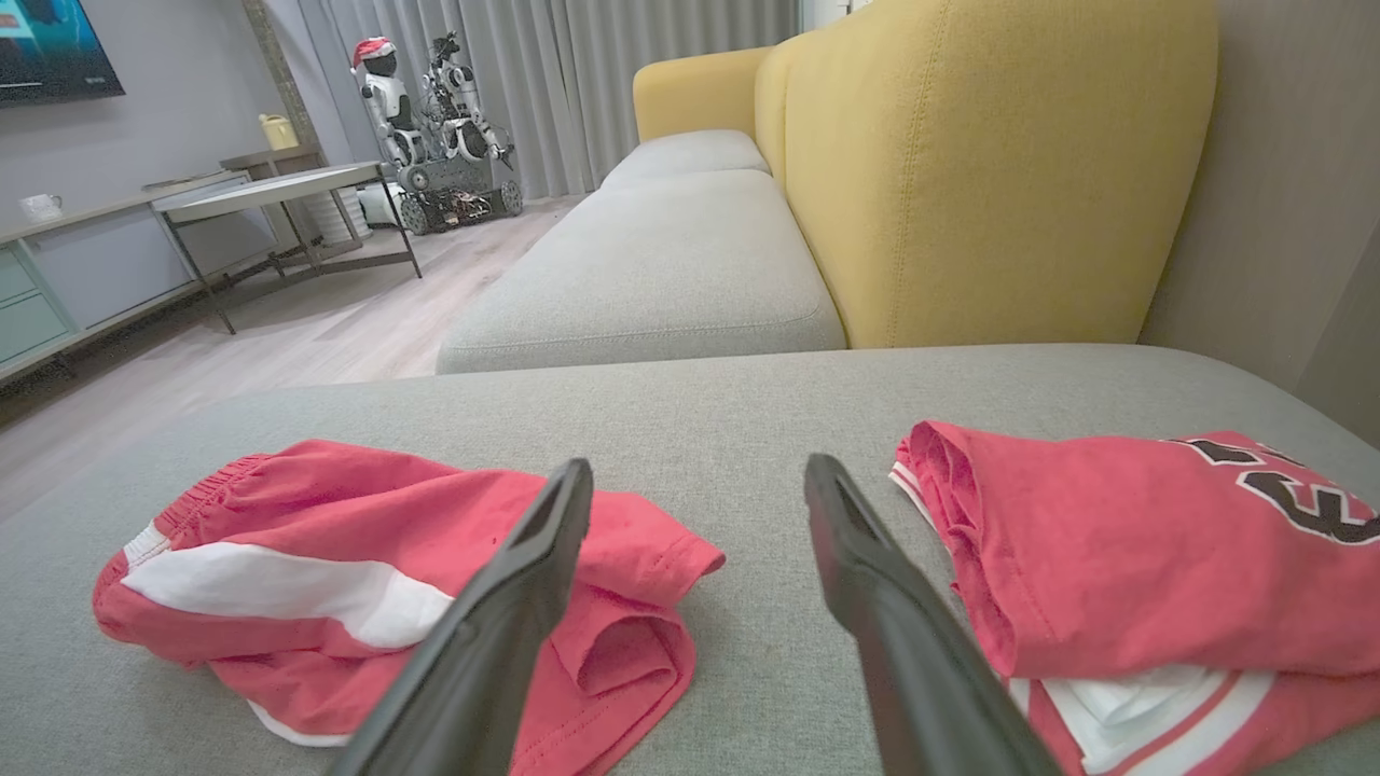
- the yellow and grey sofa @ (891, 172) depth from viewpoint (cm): 54.0
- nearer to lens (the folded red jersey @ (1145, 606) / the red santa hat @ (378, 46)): folded red jersey
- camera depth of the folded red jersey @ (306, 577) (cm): 24.1
